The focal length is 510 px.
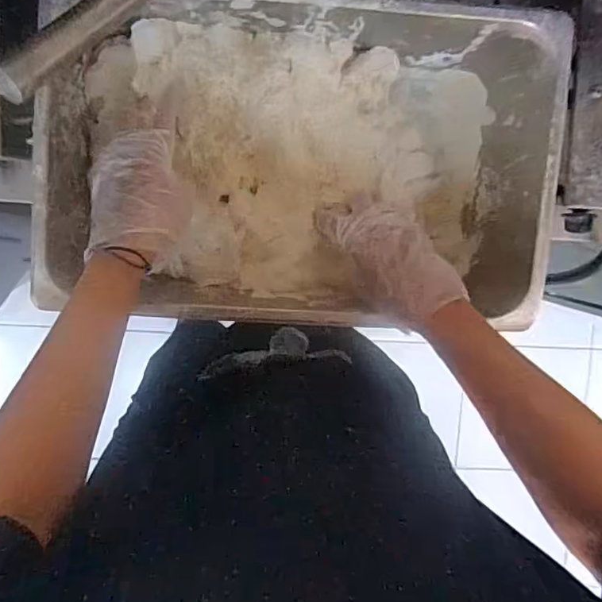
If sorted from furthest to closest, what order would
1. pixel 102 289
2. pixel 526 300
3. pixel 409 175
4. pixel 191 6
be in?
pixel 409 175
pixel 526 300
pixel 191 6
pixel 102 289

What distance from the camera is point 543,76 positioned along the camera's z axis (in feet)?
1.758

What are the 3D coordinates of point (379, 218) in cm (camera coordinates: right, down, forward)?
(8.3, -9.1, 55.3)

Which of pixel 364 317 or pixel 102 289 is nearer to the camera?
pixel 102 289

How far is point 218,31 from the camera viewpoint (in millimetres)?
520

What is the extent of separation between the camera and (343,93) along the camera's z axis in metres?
0.571

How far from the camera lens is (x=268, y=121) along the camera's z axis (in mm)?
547

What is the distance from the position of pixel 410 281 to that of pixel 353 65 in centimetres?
27.0

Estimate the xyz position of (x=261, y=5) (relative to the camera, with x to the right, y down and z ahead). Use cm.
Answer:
(-3.9, -29.5, 48.0)

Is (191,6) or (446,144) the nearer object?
(191,6)

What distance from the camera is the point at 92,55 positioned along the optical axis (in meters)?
0.530

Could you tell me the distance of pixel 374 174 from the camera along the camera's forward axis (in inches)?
23.88

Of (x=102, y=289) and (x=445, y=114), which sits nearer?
(x=102, y=289)

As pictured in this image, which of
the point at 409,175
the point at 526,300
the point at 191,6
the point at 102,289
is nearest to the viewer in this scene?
the point at 102,289

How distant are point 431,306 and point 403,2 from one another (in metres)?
0.297

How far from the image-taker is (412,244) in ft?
1.765

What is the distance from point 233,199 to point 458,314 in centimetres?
27.1

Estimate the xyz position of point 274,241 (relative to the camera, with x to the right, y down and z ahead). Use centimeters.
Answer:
(-3.2, -7.1, 58.2)

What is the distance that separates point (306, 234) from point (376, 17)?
0.254 metres

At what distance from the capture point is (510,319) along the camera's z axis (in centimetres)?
58.2

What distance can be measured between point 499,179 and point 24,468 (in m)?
0.570

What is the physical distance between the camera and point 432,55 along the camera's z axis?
59.5 cm

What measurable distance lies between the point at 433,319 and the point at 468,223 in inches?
8.95
